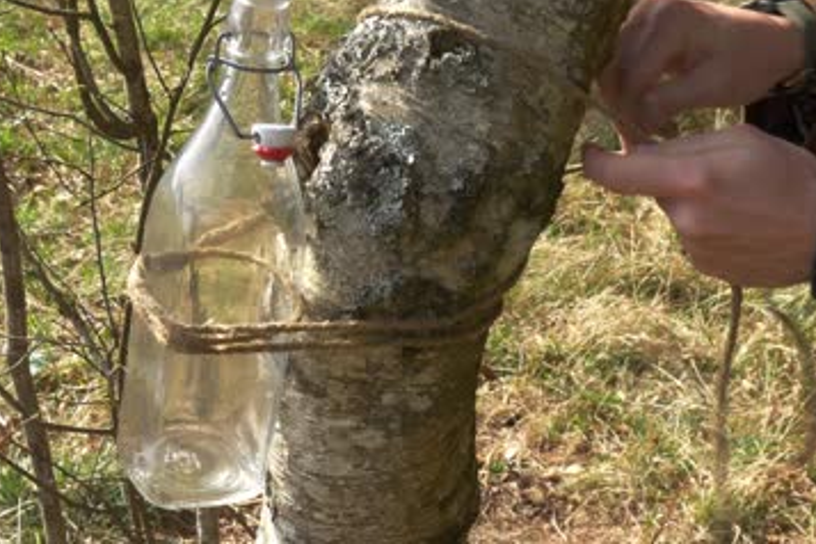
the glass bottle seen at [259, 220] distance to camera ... 1124 millimetres
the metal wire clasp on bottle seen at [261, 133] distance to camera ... 1050 millimetres
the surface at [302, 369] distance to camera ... 1112 millimetres
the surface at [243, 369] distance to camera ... 1207 millimetres
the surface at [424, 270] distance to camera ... 1069 millimetres
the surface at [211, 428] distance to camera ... 1224 millimetres
